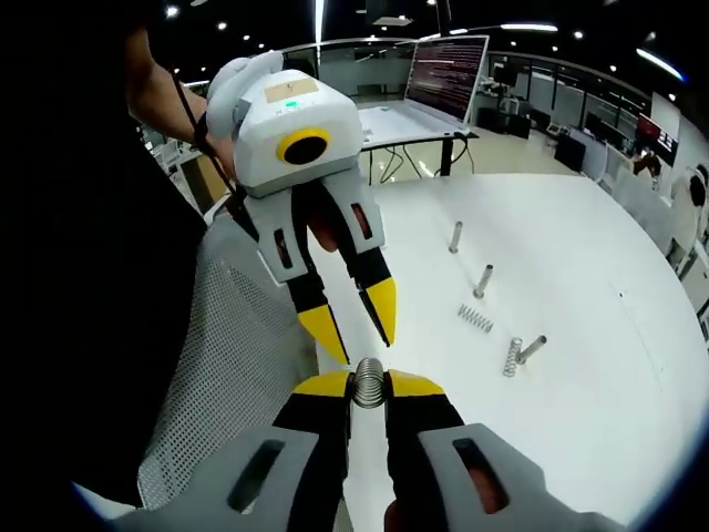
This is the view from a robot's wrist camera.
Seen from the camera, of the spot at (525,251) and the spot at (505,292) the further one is the spot at (525,251).
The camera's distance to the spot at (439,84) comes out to 432 mm.
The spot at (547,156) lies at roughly 2858 mm from the camera.
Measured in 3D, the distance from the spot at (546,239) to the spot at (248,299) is 541 mm.
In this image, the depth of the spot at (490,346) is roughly 258 mm.
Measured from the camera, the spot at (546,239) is 378 mm away.
